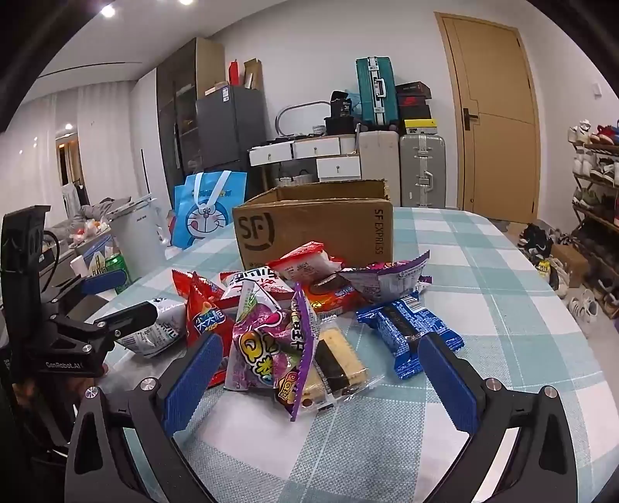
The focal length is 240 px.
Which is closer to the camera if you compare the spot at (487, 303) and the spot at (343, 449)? spot at (343, 449)
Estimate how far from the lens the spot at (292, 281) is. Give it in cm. 27.2
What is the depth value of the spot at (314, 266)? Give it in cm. 26.1
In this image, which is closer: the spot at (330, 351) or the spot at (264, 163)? spot at (330, 351)
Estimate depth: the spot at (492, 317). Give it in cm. 21.6
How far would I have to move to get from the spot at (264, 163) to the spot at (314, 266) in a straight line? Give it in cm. 213.3
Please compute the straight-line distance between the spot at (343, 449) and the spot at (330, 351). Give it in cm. 8.4
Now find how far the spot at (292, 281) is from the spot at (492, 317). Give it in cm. 23.9
